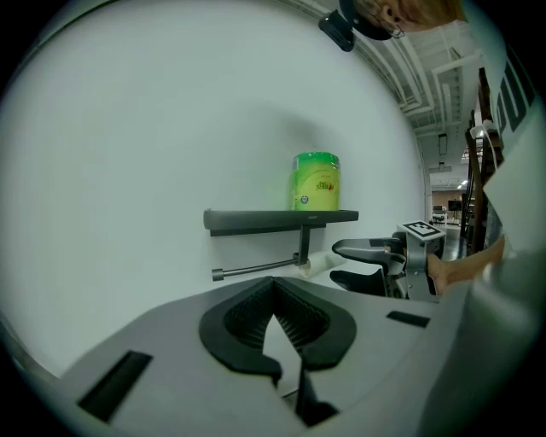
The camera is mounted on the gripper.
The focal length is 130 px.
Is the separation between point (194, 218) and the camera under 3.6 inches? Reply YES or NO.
NO
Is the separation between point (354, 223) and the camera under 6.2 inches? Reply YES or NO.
NO
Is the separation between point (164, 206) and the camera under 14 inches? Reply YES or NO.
YES
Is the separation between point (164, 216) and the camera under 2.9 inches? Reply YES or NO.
NO
